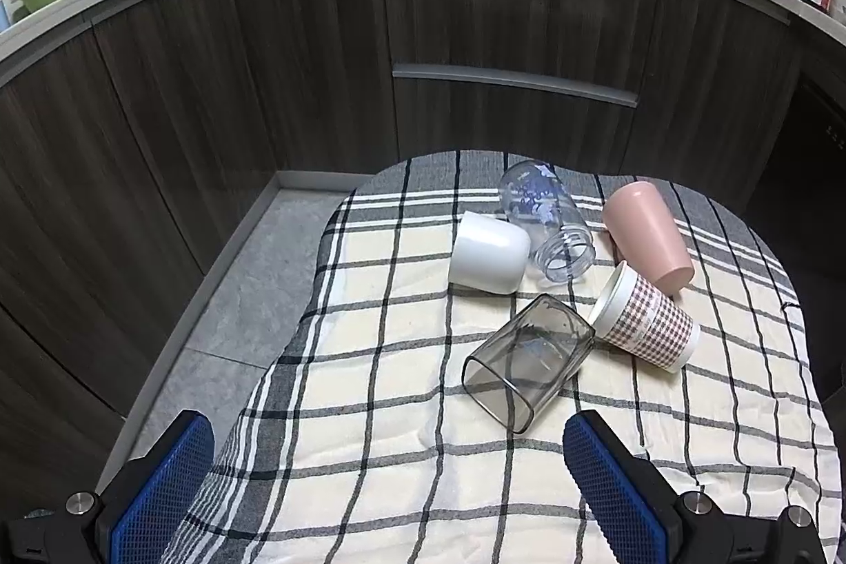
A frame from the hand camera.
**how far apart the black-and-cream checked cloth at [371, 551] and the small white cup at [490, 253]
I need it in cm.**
I get 25.5 centimeters.

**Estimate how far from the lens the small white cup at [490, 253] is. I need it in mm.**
About 354 millimeters from the camera.

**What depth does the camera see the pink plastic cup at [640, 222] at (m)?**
Close to 0.365 meters.

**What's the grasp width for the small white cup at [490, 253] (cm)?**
Best guess: 6.5 centimeters.

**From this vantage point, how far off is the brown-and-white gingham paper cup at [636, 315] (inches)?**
The brown-and-white gingham paper cup at [636, 315] sits about 11.9 inches away.

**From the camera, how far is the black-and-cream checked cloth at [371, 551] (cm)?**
It's about 25.6 centimeters away.

